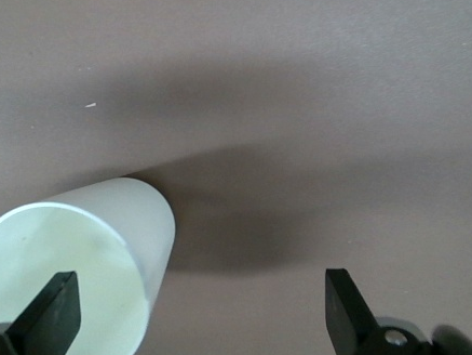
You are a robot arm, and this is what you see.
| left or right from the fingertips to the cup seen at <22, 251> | left |
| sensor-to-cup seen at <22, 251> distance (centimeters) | 19.6 |
